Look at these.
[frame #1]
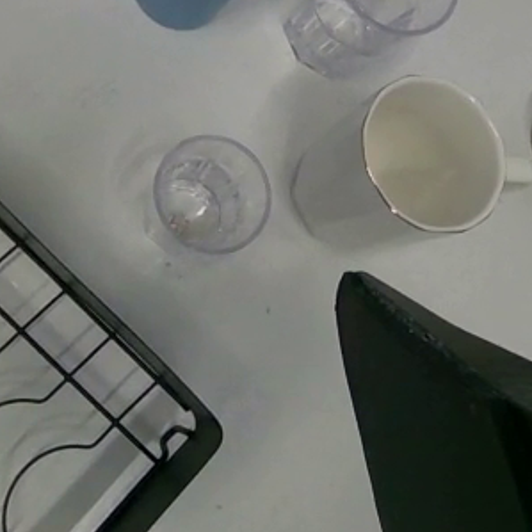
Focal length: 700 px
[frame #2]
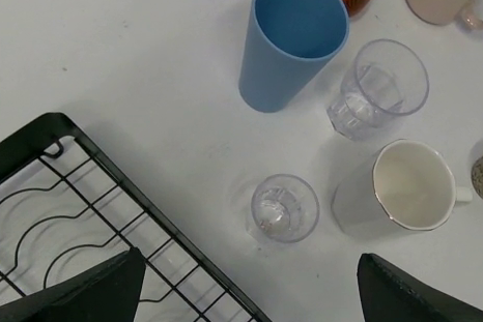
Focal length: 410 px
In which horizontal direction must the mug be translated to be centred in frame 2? left
